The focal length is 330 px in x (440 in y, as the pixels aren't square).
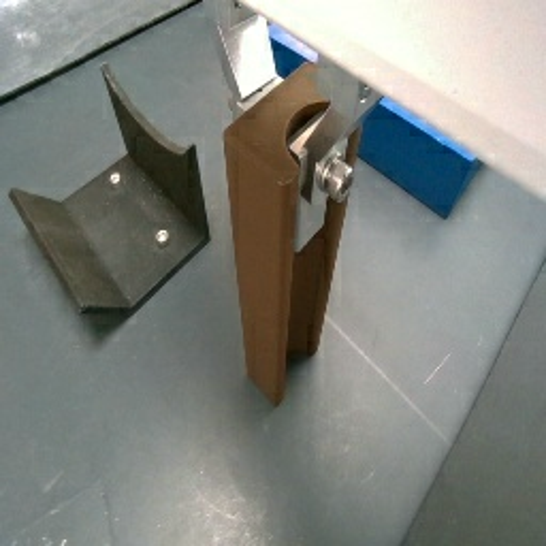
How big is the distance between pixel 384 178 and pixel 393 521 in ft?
0.73

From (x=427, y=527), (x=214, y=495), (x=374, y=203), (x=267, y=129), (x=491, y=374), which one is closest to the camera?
(x=267, y=129)

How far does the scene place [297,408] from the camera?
0.726 ft

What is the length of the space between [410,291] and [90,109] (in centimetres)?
36.5

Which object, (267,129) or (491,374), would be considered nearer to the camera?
(267,129)

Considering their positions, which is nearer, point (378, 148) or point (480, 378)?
point (480, 378)

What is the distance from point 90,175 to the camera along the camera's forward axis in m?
0.33

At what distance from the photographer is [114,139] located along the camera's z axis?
0.35m

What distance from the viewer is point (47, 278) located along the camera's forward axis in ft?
0.89

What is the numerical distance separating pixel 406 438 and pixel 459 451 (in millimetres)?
30

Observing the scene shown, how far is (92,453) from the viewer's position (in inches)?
8.26

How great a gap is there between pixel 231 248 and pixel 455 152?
18.9 centimetres

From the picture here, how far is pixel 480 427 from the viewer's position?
20.0cm

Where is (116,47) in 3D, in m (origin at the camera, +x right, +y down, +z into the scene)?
(-0.199, -0.223, 0.435)

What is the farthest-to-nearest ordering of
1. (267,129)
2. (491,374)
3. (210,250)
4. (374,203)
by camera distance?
(374,203) → (210,250) → (491,374) → (267,129)

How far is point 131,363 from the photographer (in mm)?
237

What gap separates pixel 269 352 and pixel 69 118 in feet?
1.07

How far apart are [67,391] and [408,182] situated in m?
0.30

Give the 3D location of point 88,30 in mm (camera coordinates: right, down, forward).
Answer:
(-226, -230, 417)

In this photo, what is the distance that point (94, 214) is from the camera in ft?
0.96

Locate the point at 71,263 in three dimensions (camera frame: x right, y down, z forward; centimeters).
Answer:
(-14.3, -0.5, 24.2)

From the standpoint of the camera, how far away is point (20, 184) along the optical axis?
0.32 metres

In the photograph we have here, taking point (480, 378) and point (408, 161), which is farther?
point (408, 161)
